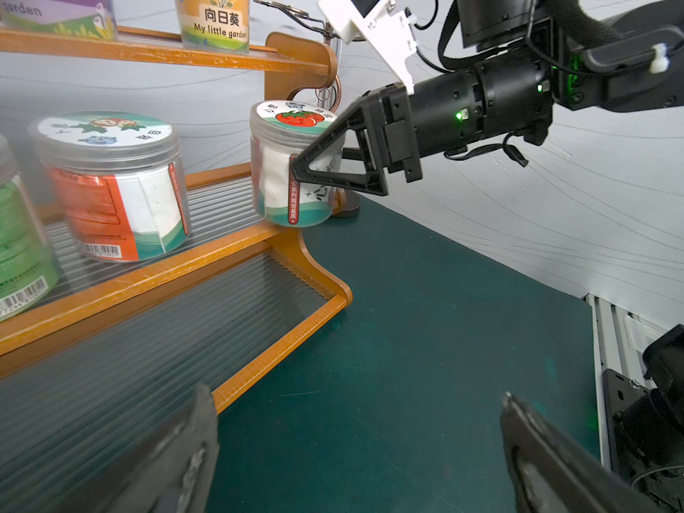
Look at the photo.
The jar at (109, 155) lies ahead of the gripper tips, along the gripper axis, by 128 mm.
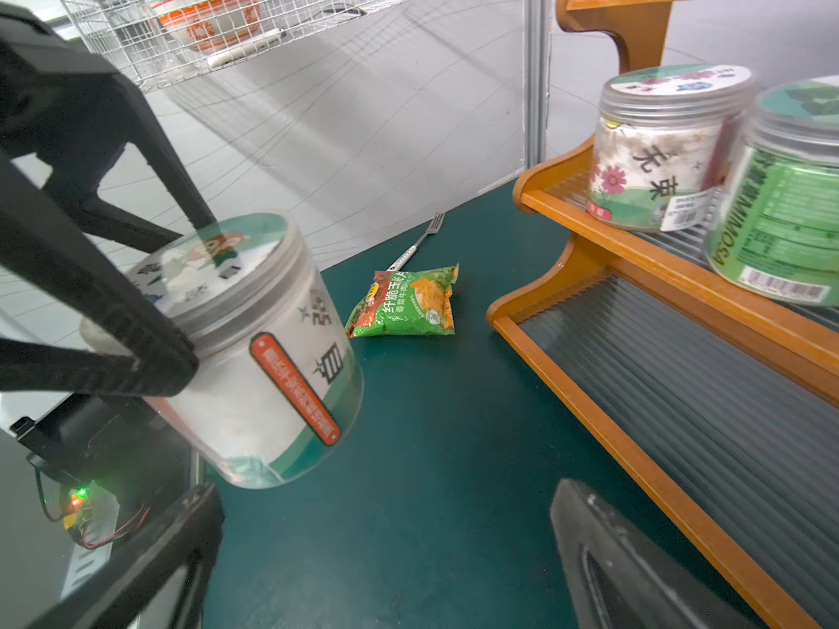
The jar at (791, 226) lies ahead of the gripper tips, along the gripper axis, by 110 mm.
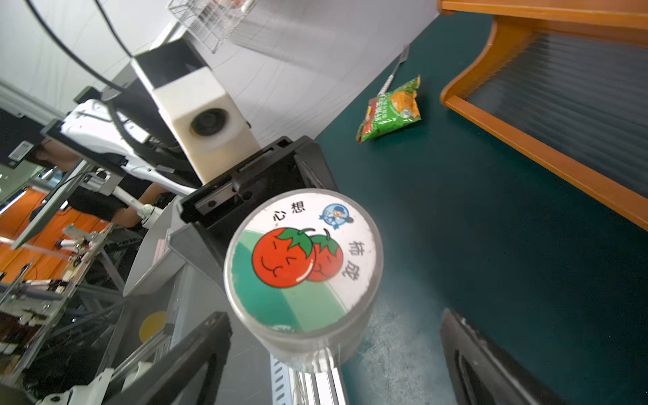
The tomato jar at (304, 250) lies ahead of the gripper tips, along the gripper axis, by 20 mm.
